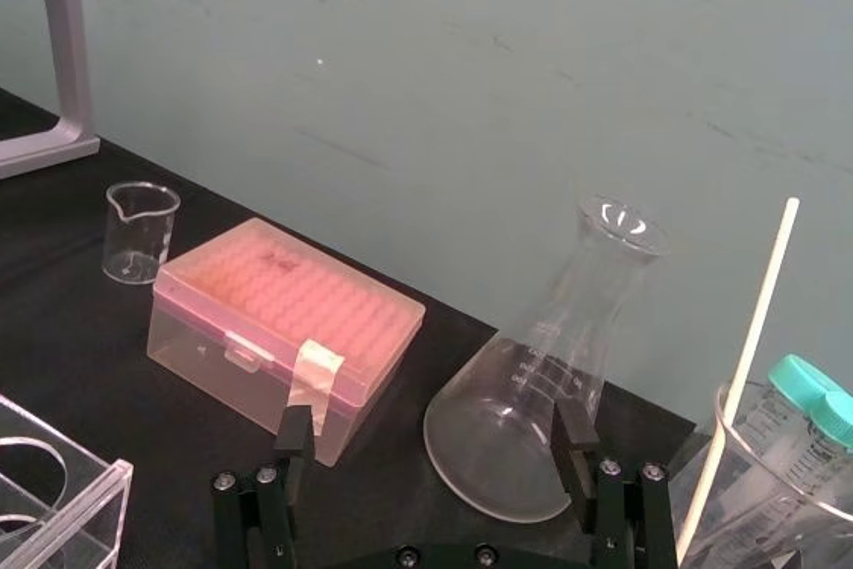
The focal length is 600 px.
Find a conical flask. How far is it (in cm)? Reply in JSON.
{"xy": [487, 421], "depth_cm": 29.3}
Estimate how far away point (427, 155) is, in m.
0.677
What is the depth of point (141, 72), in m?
0.769
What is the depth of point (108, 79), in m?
0.789
